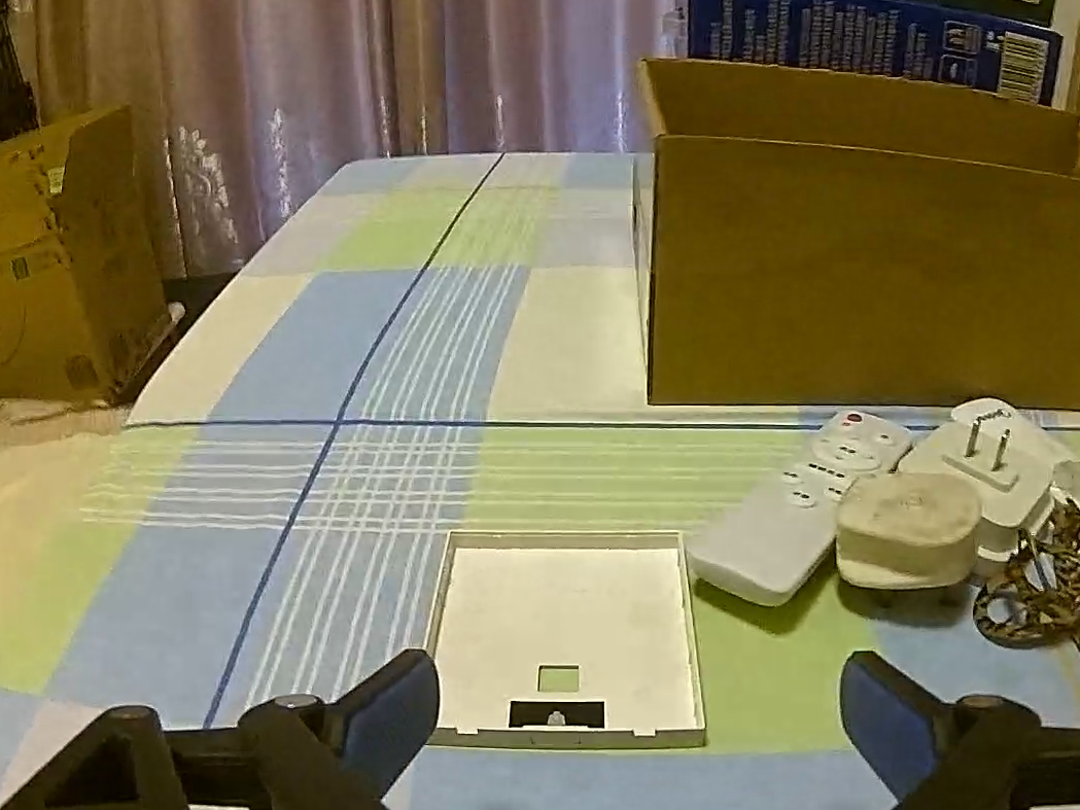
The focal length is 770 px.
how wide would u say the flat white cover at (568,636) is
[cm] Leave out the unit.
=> 8.9
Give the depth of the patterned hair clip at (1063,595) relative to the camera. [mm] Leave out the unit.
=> 254
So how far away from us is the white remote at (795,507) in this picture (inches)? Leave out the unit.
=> 11.0
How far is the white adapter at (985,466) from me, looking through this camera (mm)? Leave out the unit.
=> 283
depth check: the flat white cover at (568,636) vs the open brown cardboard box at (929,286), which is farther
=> open brown cardboard box
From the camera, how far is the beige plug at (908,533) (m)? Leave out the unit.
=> 0.240
